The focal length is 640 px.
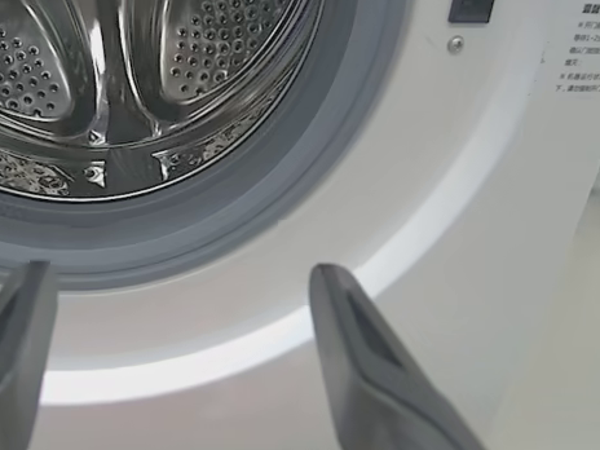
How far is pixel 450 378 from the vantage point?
442 mm

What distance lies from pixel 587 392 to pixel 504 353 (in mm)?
384

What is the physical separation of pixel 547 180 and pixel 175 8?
0.37 metres

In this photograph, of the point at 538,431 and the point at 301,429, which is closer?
the point at 301,429

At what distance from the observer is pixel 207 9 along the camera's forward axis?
56.3 cm

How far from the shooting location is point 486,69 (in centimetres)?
33.0

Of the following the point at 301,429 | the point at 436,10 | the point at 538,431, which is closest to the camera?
the point at 436,10

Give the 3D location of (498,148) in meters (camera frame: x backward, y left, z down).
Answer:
(-0.343, -0.100, -0.039)

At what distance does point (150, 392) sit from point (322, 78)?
212 millimetres

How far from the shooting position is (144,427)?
1.297 feet

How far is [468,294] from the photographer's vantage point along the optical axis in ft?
1.30

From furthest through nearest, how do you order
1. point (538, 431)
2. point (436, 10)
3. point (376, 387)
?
point (538, 431) → point (436, 10) → point (376, 387)

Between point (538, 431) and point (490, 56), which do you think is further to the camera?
point (538, 431)

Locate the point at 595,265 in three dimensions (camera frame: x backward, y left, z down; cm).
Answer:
(-97.9, -41.4, 5.9)

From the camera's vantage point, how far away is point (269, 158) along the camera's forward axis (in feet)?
1.11

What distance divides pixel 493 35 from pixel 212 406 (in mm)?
266

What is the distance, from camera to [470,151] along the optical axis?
1.147ft

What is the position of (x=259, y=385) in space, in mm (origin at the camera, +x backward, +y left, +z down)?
(-399, 26, 101)

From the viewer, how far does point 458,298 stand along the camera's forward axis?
0.40 meters

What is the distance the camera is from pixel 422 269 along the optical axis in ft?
1.23

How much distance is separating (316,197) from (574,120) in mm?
136

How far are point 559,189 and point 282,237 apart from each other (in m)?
0.15
